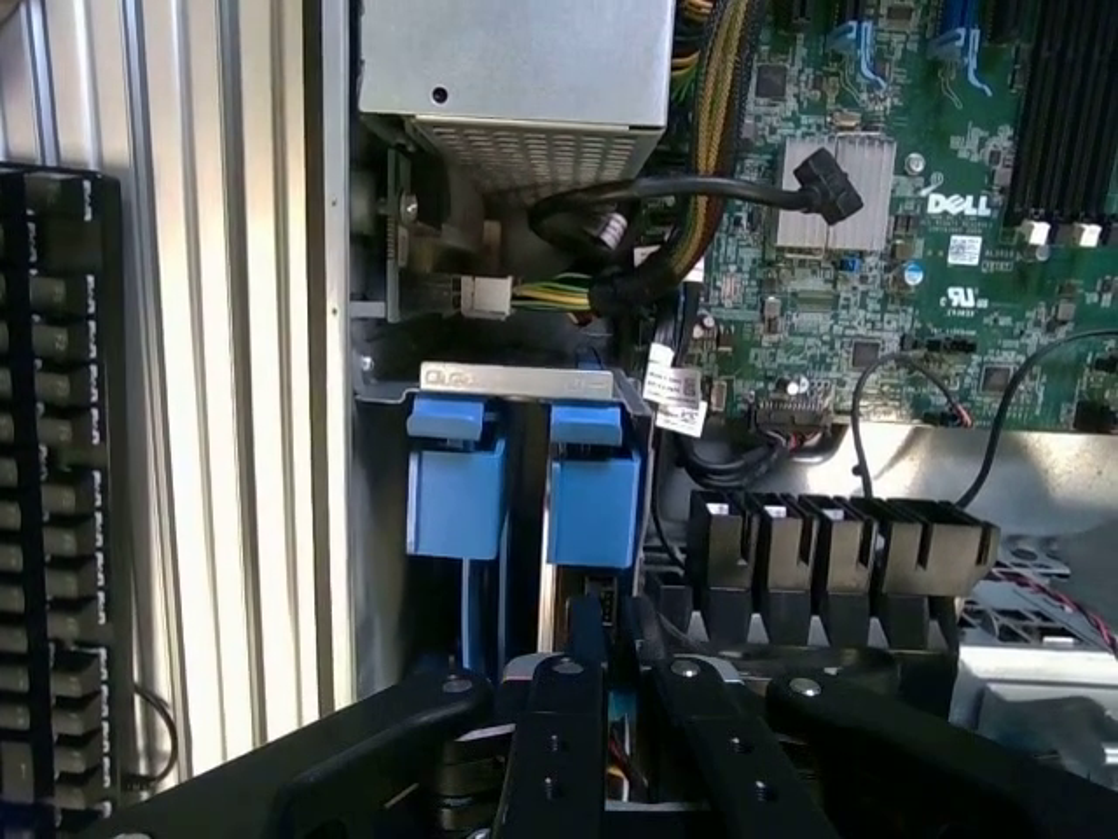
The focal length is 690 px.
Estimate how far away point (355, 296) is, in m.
0.148
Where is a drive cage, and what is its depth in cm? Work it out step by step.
Position in the image: (524, 380)
Endpoints: (406, 517), (646, 527)
Apparent size = √((646 − 406)² + (527 − 517)²) = 240 px
Physical size ≈ 5.8 cm
Distance = focal length × physical size ÷ apparent size = 690 × 5.8 ÷ 240 = 16.7 cm
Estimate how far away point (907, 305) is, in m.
0.293
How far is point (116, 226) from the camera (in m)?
0.297
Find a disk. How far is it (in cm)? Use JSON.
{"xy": [594, 486], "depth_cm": 16.5}
